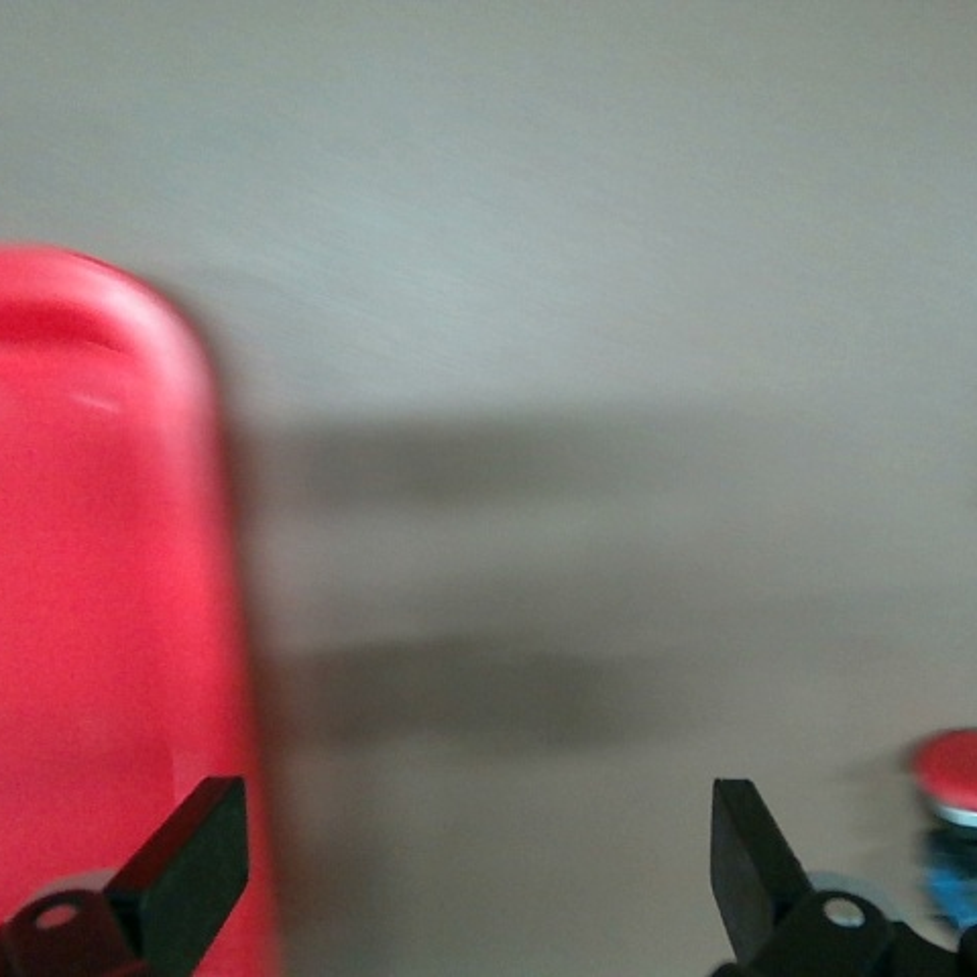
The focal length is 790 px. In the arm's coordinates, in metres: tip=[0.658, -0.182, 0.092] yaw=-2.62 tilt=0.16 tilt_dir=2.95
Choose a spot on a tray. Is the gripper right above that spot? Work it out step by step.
Tray: at (37, 613)
Where the gripper would land: (462, 629)
Offset right in the image ≈ -0.130 m
Offset up in the image ≈ 0.015 m
Image right, in the arm's axes = (cos(yaw), sin(yaw)) = (cos(-2.62), sin(-2.62)) = (-0.867, -0.498)
Image up, in the arm's axes = (-sin(yaw), cos(yaw)) = (0.498, -0.867)
Move = offset right × image right + offset up × image up = -0.130 × (-0.867, -0.498) + 0.015 × (0.498, -0.867) = (0.120, 0.052) m
New position = tip + move = (0.658, -0.182) + (0.120, 0.052) = (0.778, -0.130) m
Distance to move = √(0.120² + 0.052²) = 0.131 m
Lined up (within 0.02 m)? 0.131 ≥ 0.02, so no
